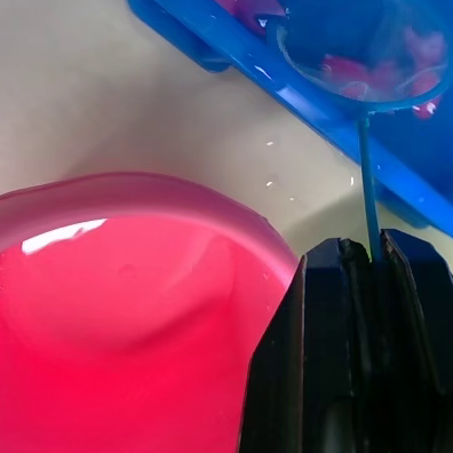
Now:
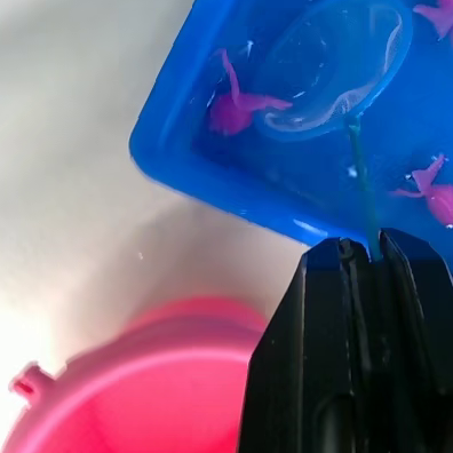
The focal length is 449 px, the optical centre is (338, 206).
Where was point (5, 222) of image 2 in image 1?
out of view
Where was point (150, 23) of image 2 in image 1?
out of view
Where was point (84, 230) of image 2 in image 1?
out of view
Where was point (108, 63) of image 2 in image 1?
out of view
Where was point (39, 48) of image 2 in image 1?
out of view
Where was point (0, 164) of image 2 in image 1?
out of view
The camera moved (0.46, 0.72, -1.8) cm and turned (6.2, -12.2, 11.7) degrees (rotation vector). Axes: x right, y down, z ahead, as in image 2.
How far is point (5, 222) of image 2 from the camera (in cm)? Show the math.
In image 1: out of view, so can't triangulate
Depth ≈ 20.2 cm
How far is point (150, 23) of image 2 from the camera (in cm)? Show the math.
In image 1: out of view, so can't triangulate
Depth ≈ 20.9 cm
